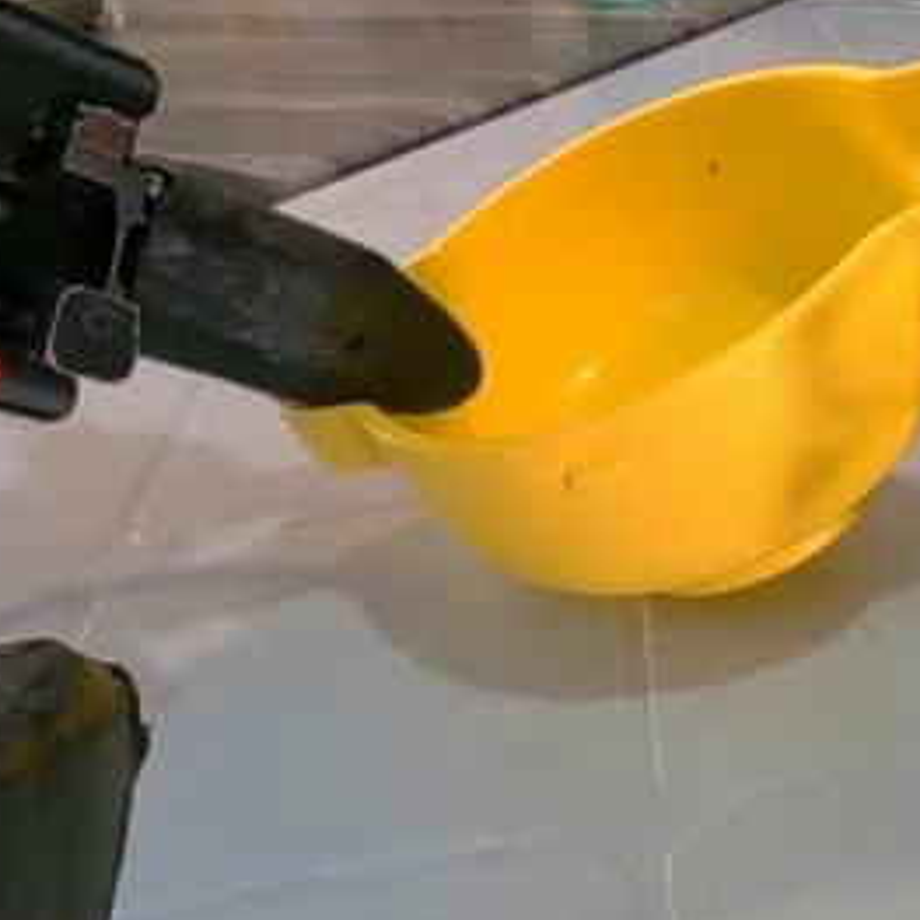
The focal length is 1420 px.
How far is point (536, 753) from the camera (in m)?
0.234
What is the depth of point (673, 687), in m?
0.244
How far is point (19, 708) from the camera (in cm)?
8.2
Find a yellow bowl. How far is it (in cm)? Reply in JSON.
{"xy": [711, 309], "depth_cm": 29.8}
